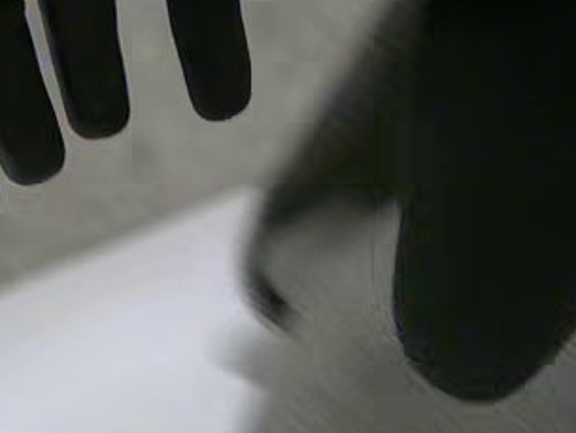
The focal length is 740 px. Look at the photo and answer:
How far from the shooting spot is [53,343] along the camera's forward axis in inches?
20.25

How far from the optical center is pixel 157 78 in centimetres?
72.5

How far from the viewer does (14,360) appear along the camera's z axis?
0.500 metres

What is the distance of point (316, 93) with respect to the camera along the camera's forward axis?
84.7 cm

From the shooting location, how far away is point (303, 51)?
2.731ft

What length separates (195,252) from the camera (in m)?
0.632

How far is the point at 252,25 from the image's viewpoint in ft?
2.587

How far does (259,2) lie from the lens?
793 millimetres

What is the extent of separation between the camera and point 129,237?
0.715 m
